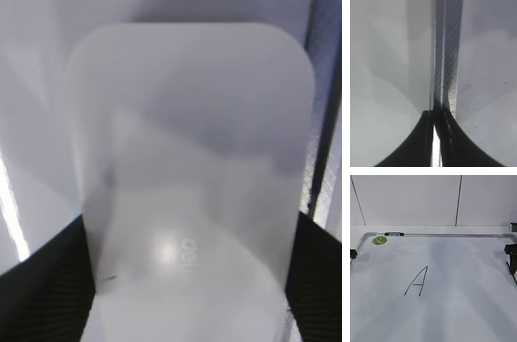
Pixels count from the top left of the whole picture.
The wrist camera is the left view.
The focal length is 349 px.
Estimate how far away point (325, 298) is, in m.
0.09
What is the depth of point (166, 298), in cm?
10.7
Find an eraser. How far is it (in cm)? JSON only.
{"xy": [191, 165], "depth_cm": 9.1}
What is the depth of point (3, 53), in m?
0.12
